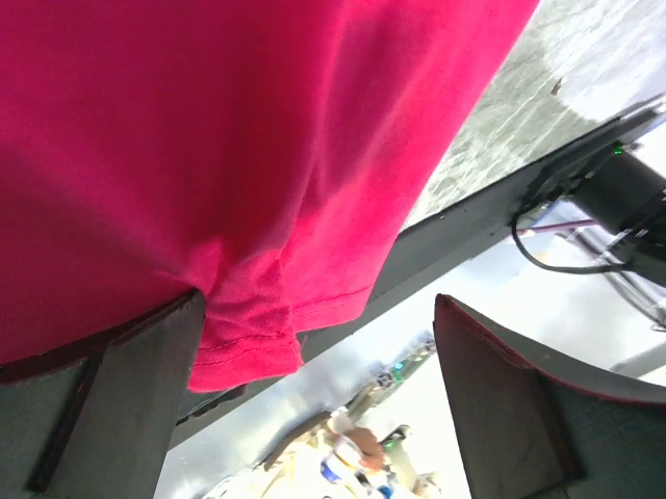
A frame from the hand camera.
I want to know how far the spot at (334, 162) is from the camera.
12.8 cm
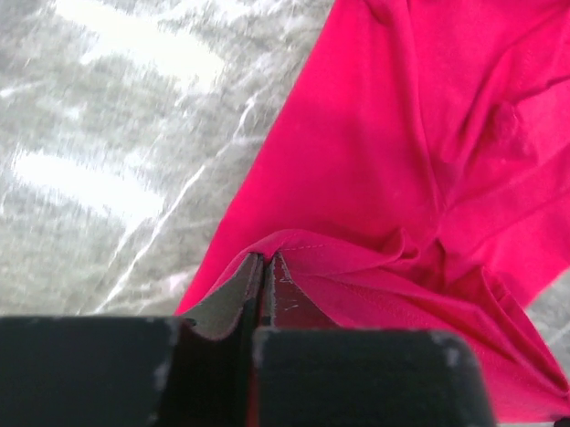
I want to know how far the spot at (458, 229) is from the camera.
22.7 cm
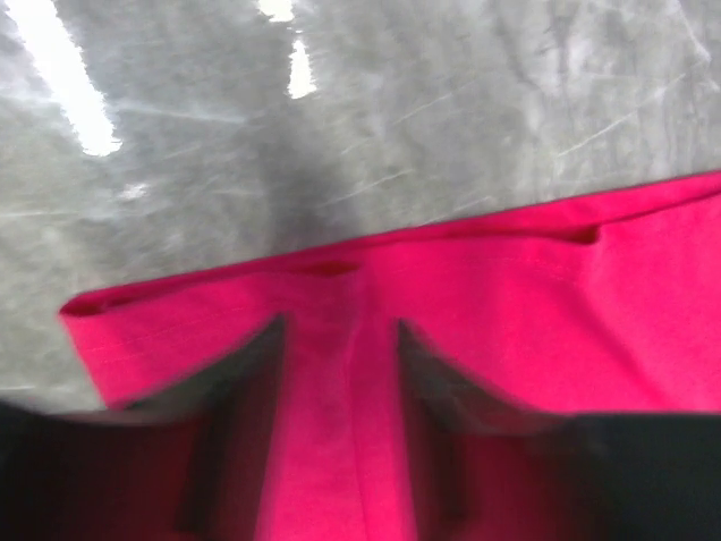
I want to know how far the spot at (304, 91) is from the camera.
14.6 cm
